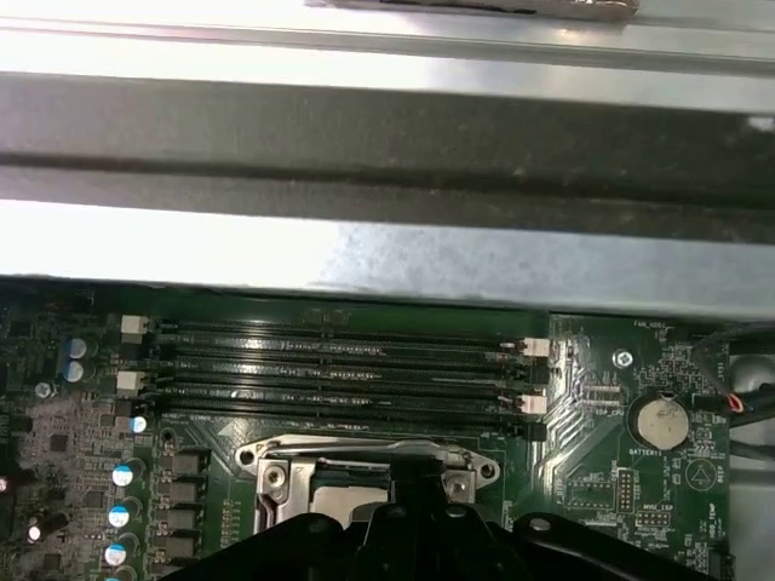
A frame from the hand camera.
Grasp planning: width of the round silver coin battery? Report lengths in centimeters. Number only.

1.9

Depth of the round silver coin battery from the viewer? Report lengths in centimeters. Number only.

18.3

